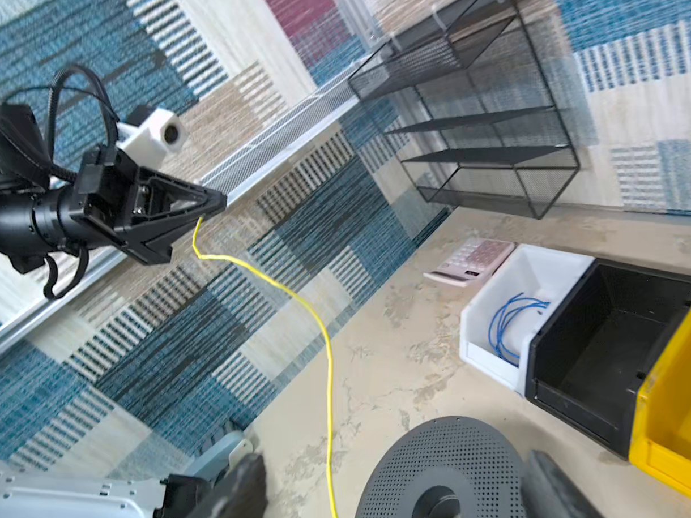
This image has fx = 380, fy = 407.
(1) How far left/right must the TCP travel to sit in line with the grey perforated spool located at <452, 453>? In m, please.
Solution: For the grey perforated spool located at <452, 453>: 0.065 m right.
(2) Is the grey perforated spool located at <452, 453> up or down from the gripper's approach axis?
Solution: To aim directly at the grey perforated spool located at <452, 453>, the end effector must shift, in its own frame, down.
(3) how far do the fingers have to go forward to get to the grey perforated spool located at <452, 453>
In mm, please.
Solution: Around 218 mm forward.
